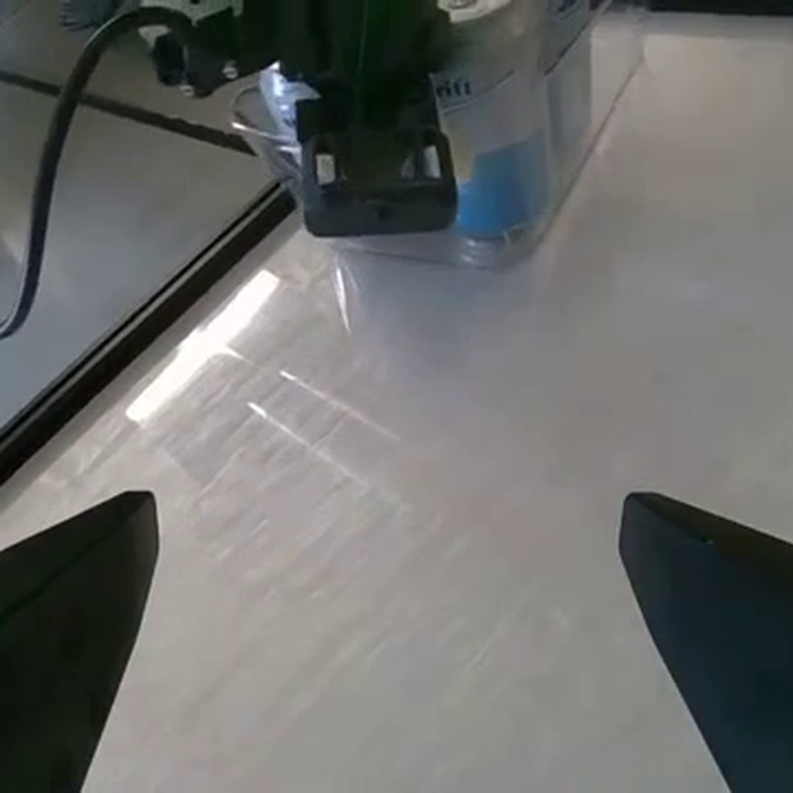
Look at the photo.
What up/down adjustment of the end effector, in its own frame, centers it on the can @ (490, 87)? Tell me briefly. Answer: Go 0.079 m up.
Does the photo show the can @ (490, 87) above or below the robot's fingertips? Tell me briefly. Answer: The can @ (490, 87) appears above the robot's fingertips in the photo.
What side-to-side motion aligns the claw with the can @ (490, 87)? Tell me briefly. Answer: 0.056 m right or so.
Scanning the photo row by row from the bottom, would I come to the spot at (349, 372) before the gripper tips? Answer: No.
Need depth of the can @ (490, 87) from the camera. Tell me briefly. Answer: Maybe 0.307 m.
